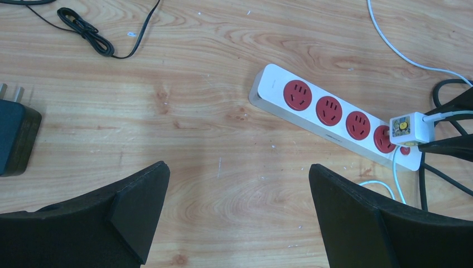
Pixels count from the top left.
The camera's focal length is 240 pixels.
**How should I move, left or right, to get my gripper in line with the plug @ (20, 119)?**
Left

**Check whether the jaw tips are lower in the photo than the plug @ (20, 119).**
Yes

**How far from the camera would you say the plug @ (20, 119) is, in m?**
About 0.20 meters

